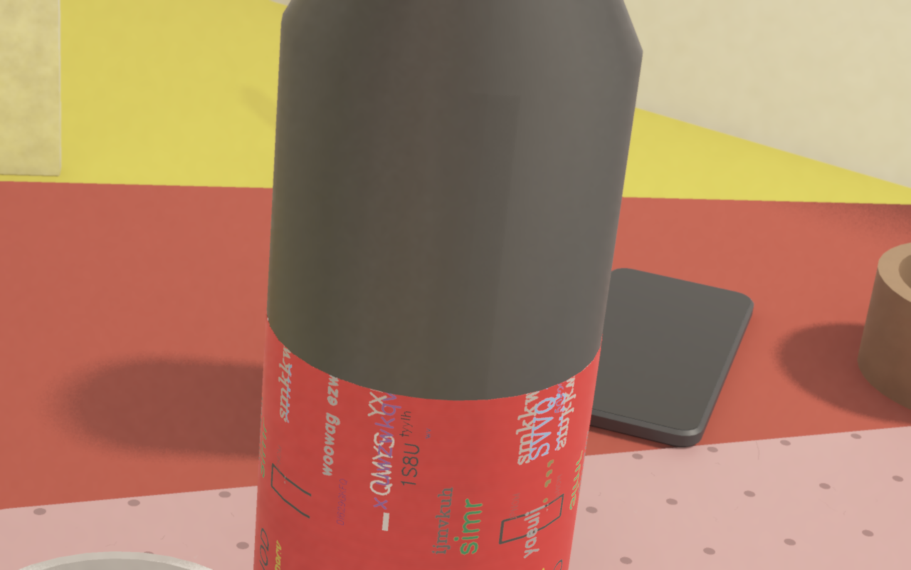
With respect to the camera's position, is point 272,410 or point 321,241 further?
point 272,410

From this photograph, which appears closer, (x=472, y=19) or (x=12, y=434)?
(x=472, y=19)

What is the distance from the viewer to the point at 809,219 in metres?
0.946

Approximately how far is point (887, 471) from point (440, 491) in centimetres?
34.0

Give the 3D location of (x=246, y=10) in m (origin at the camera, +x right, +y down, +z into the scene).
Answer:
(-0.534, -0.701, 4.354)

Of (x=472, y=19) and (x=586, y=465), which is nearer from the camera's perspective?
(x=472, y=19)

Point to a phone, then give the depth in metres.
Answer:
(665, 355), 0.761 metres

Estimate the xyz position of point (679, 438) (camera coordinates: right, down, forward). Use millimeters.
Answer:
(92, 63, 702)

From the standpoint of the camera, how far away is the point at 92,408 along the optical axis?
691 millimetres

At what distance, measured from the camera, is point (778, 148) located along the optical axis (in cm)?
378.5

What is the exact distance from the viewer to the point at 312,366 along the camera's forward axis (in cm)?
41.6

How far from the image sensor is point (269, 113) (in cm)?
369.0

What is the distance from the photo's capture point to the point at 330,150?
0.391 m

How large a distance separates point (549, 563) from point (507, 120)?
0.430 ft

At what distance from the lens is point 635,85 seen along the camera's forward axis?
0.405 meters

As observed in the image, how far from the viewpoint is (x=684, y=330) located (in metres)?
0.786

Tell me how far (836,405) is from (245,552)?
285 mm

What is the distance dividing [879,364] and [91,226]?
1.269 ft
